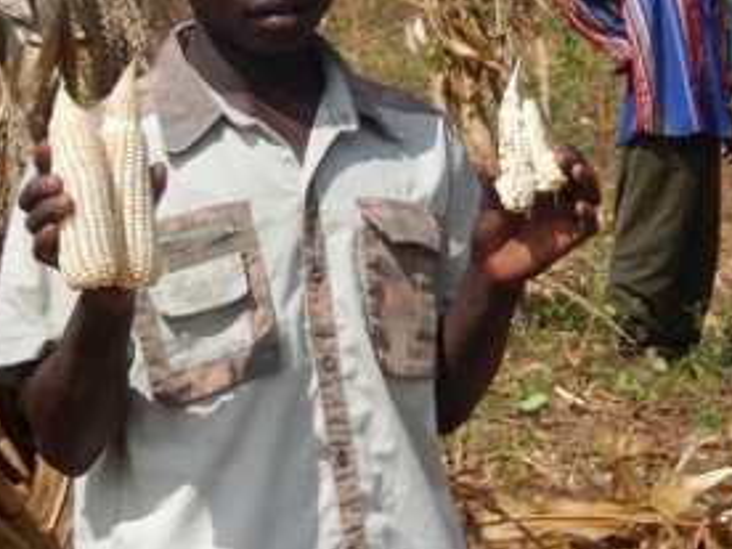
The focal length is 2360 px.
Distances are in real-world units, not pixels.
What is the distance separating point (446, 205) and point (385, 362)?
21 cm

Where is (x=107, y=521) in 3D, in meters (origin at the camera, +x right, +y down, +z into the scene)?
(-0.26, 0.24, 2.34)

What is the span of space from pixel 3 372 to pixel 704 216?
5.10 metres

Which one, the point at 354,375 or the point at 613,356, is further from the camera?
the point at 613,356

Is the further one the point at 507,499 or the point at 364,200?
the point at 507,499

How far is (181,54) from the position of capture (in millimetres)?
2414

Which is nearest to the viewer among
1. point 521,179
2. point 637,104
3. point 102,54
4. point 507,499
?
point 521,179

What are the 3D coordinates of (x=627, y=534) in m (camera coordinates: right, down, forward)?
(0.56, 0.56, 5.10)

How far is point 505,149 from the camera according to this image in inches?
89.9

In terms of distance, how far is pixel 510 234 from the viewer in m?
2.32

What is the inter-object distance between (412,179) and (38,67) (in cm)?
92

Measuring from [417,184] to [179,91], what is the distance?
0.26m

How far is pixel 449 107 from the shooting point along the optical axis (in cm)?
760

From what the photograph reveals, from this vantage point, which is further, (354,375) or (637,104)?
(637,104)

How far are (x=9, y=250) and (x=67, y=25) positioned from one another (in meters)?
0.93

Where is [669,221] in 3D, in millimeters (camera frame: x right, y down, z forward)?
(919, -161, 7163)

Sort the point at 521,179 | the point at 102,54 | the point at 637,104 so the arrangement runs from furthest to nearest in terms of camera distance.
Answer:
the point at 637,104 > the point at 102,54 > the point at 521,179

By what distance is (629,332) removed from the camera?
7393 mm

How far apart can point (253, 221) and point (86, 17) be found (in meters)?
1.08

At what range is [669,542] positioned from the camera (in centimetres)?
506

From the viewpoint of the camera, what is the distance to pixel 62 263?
2.05 m

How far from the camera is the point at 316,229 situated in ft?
7.62

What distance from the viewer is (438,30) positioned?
7.15 meters
